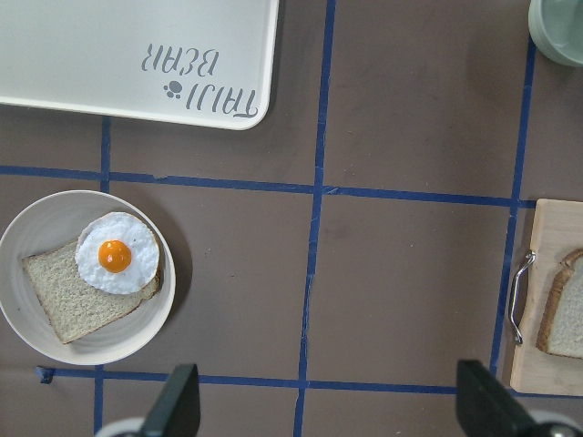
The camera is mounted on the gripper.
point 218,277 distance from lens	49.4 cm
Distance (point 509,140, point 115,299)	48.4 cm
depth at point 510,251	50.4 cm
